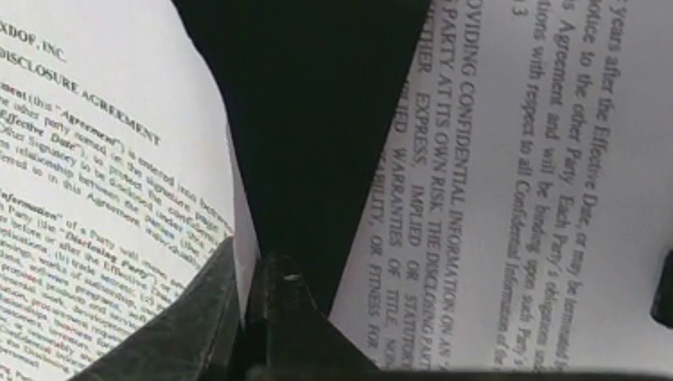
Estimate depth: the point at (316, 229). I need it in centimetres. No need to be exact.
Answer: about 18 cm
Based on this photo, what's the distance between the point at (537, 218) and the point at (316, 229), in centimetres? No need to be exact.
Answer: about 5 cm
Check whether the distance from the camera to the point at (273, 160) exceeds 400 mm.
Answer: nope
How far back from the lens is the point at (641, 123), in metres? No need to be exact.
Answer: about 0.14 m
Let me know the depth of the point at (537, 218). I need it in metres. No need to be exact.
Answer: about 0.16 m
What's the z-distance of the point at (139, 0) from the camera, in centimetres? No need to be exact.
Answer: about 16 cm
